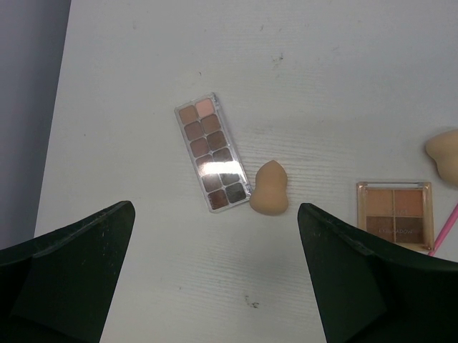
Operator: A mislabeled point sits on the peach egg-shaped sponge @ (269, 189) although it was supposed to mark the thin pink pencil @ (445, 227). Is the mistake an offset to the right or left?
(a) right
(b) left
Robot: (b) left
Operator: With x increasing to the right across the image, is the x-coordinate of the thin pink pencil @ (445, 227) less than that of the peach egg-shaped sponge @ (269, 189)?
(a) yes
(b) no
Robot: (b) no
